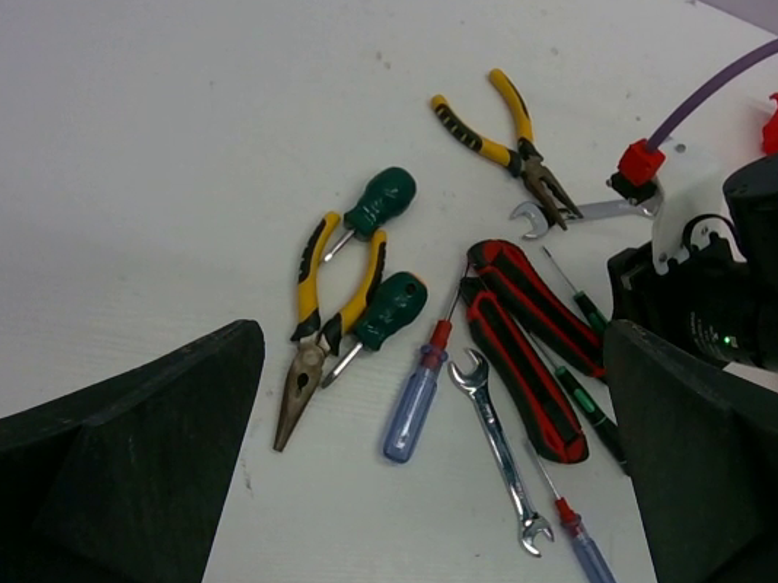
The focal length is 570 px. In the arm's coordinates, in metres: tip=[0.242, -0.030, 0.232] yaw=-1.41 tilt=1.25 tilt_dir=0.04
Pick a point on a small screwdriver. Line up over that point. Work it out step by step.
Small screwdriver: pixel (603, 582)
Going straight down, the gripper lands at: (312, 416)
Error right in the image ≈ 0.207 m
Error up in the image ≈ -0.106 m
Image right, in the arm's axes = (cos(yaw), sin(yaw)) = (cos(-1.41), sin(-1.41)) = (0.160, -0.987)
Image up, in the arm's axes = (-sin(yaw), cos(yaw)) = (0.987, 0.160)
Move = error right * image right + error up * image up = 0.207 * (0.160, -0.987) + (-0.106) * (0.987, 0.160) = (-0.072, -0.221) m
New position = tip + move = (0.242, -0.030) + (-0.072, -0.221) = (0.170, -0.251) m
Length of the move = sqrt((-0.072)^2 + (-0.221)^2) = 0.232 m
Lined up to begin with (within 0.02 m)? 0.232 >= 0.02, so no
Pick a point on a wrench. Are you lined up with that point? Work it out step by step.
Wrench: pixel (474, 384)
Going straight down, the gripper lands at: (312, 416)
Error right in the image ≈ 0.113 m
Error up in the image ≈ 0.026 m
Image right, in the arm's axes = (cos(yaw), sin(yaw)) = (cos(-1.41), sin(-1.41)) = (0.160, -0.987)
Image up, in the arm's axes = (-sin(yaw), cos(yaw)) = (0.987, 0.160)
Move = error right * image right + error up * image up = 0.113 * (0.160, -0.987) + 0.026 * (0.987, 0.160) = (0.044, -0.107) m
New position = tip + move = (0.242, -0.030) + (0.044, -0.107) = (0.286, -0.137) m
Length of the move = sqrt(0.044^2 + (-0.107)^2) = 0.116 m
Lined up (within 0.02 m)? 0.116 >= 0.02, so no
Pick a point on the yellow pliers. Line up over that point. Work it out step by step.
Yellow pliers: pixel (523, 162)
Going straight down, the gripper lands at: (312, 416)
Error right in the image ≈ 0.156 m
Error up in the image ≈ 0.213 m
Image right, in the arm's axes = (cos(yaw), sin(yaw)) = (cos(-1.41), sin(-1.41)) = (0.160, -0.987)
Image up, in the arm's axes = (-sin(yaw), cos(yaw)) = (0.987, 0.160)
Move = error right * image right + error up * image up = 0.156 * (0.160, -0.987) + 0.213 * (0.987, 0.160) = (0.235, -0.120) m
New position = tip + move = (0.242, -0.030) + (0.235, -0.120) = (0.477, -0.150) m
Length of the move = sqrt(0.235^2 + (-0.120)^2) = 0.264 m
Lined up to begin with (within 0.02 m)? 0.264 >= 0.02, so no
